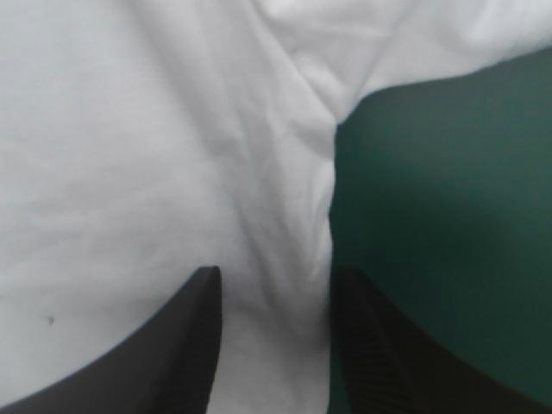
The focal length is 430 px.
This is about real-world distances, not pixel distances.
**Question:** Can you measure pixel column 427, row 391 to pixel column 41, row 351?
**Answer:** Straight line: 4.6 in.

**Question:** depth of pixel column 427, row 391
**Answer:** Close to 2.6 in.

**Question:** Of pixel column 41, row 351 and pixel column 467, row 214, which lies nearer to the camera?
**Answer:** Pixel column 467, row 214.

**Question:** What's the 3D distance pixel column 155, row 308 to pixel column 300, row 323?
**Answer:** About 1.7 in, straight-line.

**Question:** Calculate the distance from pixel column 467, row 237 to pixel column 122, row 30.
**Answer:** roughly 4.1 in

**Question:** How far back from the lens is pixel column 122, row 30?
**Answer:** The camera is 4.2 in from pixel column 122, row 30.

**Question:** What's the depth of pixel column 300, row 323 in this frame?
**Answer:** It's about 4.8 in away.

